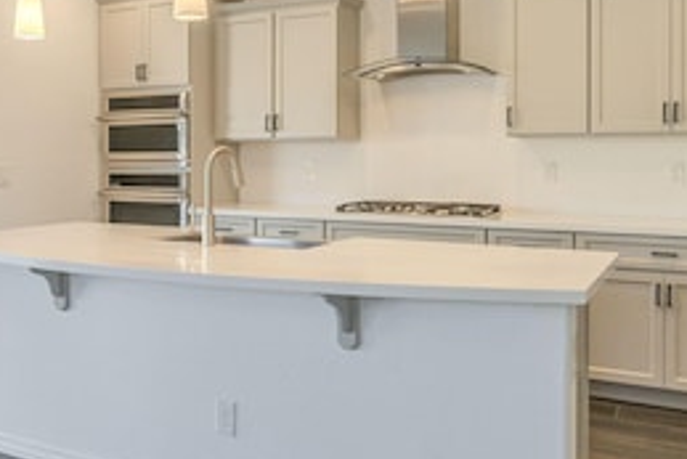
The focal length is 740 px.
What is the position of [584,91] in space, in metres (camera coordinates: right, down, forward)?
(1.33, -0.79, 4.21)

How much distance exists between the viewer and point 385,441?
250 cm

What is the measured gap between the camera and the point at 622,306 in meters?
3.96

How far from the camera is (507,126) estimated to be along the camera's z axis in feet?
14.6

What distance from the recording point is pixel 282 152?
5.29m

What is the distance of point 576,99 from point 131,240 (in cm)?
257

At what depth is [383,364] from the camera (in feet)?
8.12

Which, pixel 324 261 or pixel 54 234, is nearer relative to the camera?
pixel 324 261

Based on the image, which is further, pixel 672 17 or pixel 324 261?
pixel 672 17

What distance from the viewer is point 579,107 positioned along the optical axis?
4.23 metres

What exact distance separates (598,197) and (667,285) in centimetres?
80

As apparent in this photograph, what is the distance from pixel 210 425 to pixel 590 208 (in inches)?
107

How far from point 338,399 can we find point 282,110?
8.89ft

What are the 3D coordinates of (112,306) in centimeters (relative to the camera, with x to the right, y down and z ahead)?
(-92, 30, 293)

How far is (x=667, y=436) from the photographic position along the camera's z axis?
12.0 feet

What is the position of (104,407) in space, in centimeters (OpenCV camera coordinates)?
(-96, 70, 300)

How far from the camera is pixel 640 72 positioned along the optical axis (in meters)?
4.07

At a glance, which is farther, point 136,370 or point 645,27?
point 645,27

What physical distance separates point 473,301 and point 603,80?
2458mm

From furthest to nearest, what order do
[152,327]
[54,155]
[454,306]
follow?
[54,155], [152,327], [454,306]

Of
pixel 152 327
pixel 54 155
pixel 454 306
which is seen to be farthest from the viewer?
pixel 54 155

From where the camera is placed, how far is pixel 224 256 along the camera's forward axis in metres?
2.75

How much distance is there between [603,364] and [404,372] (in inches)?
77.3
